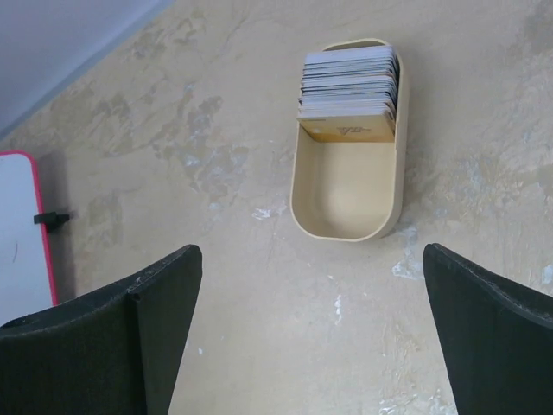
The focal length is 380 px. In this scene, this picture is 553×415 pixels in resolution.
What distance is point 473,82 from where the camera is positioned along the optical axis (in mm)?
329

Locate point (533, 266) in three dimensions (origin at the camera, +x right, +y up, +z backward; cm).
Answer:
(21.3, -4.9, -28.8)

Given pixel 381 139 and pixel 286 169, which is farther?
pixel 286 169

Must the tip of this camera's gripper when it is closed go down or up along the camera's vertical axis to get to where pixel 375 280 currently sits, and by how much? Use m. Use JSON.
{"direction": "down", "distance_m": 0.053}

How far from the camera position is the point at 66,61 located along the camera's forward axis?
0.647 metres

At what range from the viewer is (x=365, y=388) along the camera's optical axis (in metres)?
0.349

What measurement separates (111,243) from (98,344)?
0.515m

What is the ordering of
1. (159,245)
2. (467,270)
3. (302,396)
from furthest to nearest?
(159,245) → (302,396) → (467,270)

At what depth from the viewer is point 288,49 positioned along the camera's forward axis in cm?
44.0

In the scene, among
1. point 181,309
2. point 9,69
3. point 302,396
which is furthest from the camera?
point 9,69

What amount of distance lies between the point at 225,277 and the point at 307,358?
0.441 ft

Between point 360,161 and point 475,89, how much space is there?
4.90 inches

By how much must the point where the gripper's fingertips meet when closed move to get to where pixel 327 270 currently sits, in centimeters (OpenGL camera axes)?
(3.9, -4.7, -23.3)

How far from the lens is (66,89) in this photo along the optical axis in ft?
2.170

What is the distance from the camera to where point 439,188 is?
334 millimetres

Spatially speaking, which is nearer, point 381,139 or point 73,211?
point 381,139

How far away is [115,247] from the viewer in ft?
1.812

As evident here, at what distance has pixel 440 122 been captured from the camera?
1.117 feet

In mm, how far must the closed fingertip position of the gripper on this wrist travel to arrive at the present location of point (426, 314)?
230

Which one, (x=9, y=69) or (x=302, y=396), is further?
(x=9, y=69)

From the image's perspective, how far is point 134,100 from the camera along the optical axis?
1.865 feet

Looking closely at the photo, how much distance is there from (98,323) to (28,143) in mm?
744

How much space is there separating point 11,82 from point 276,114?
0.504m

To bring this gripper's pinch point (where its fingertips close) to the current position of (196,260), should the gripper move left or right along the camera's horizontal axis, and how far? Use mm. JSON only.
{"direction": "left", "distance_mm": 44}

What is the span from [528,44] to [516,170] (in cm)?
11.3

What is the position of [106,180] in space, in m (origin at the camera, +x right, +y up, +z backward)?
(-0.248, 0.040, -0.580)

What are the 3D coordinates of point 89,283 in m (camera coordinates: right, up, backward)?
(-0.271, -0.111, -0.573)
